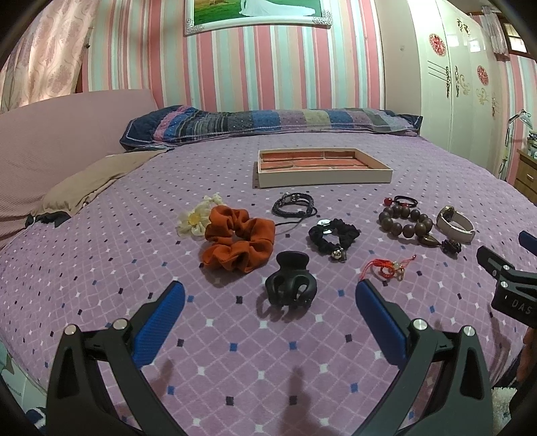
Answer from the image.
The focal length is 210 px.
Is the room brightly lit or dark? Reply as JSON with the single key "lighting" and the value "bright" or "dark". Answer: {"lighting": "bright"}
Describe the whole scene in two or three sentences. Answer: A bed with a pale purple, diamond-patterned cover has hair accessories and bracelet-like items spread across it, along with a shallow wooden box. Black and blue gripper jaws reach in from the near edge and the right side. Behind the bed are a striped wall, a picture, a curtain and a pale cabinet.
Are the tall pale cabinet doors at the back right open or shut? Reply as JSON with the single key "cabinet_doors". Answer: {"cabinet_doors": "shut"}
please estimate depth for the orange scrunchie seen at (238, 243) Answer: 0.213 metres
